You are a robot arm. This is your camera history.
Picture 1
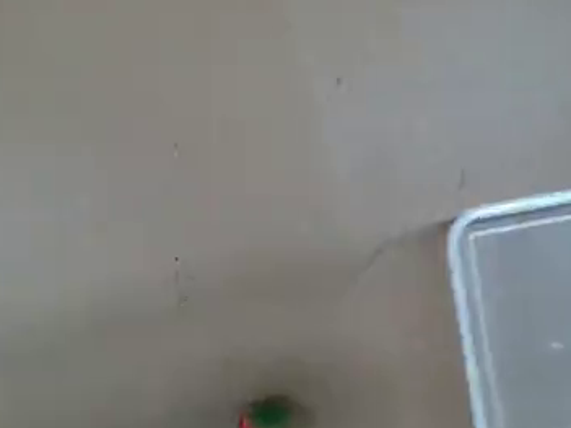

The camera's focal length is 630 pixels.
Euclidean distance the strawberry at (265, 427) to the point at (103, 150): 20.5 centimetres
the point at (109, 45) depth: 41.4 centimetres
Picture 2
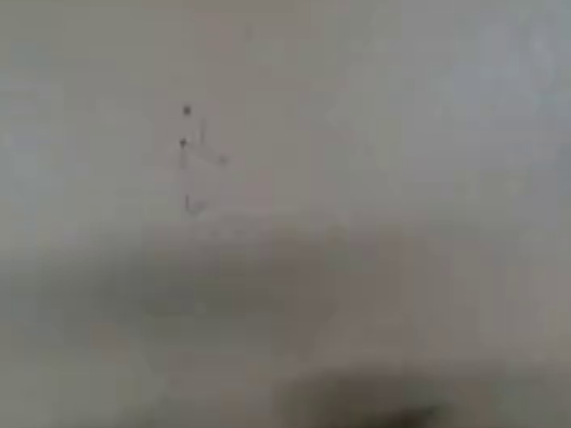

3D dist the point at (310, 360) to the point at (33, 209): 9.7 centimetres
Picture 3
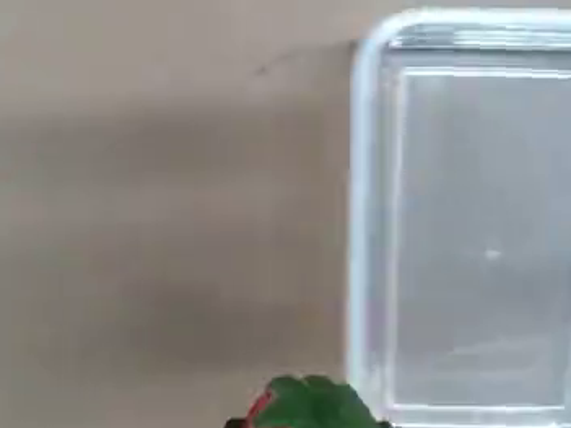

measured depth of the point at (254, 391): 30.2 centimetres
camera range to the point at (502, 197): 26.7 centimetres
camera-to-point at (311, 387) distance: 14.7 centimetres
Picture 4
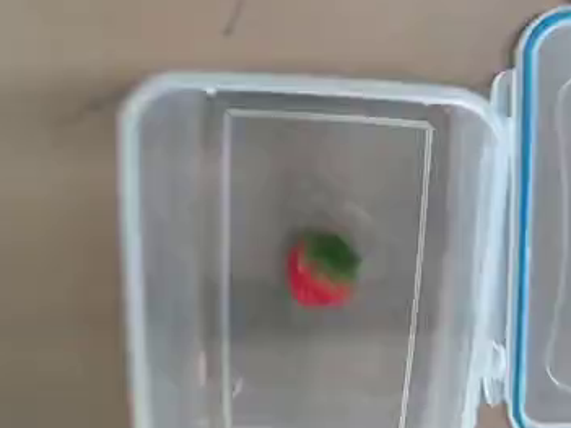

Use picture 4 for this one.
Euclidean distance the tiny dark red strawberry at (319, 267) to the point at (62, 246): 12.7 centimetres
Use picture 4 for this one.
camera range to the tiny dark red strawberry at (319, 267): 27.9 centimetres
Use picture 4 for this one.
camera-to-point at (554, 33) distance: 25.6 centimetres
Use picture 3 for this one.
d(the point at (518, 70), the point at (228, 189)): 13.3 centimetres
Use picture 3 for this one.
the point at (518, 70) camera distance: 25.4 centimetres
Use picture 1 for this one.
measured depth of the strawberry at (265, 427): 40.2 centimetres
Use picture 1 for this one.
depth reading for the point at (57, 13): 41.9 centimetres
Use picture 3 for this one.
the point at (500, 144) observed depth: 26.2 centimetres
